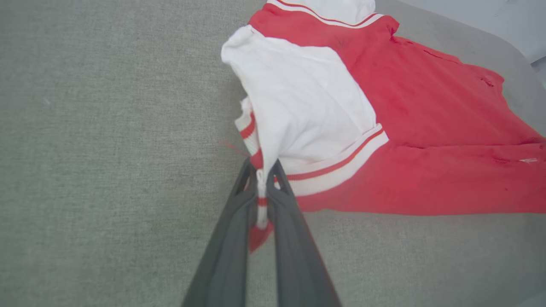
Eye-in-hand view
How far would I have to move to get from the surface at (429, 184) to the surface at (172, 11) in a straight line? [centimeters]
About 32.8 centimeters.

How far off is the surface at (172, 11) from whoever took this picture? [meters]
About 0.225 meters.

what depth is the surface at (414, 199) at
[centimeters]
About 20.8 centimeters.

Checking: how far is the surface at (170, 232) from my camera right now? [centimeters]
About 15.5 centimeters.

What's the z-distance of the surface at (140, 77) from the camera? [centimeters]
About 18.7 centimeters.

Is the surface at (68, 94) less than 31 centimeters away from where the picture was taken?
Yes.

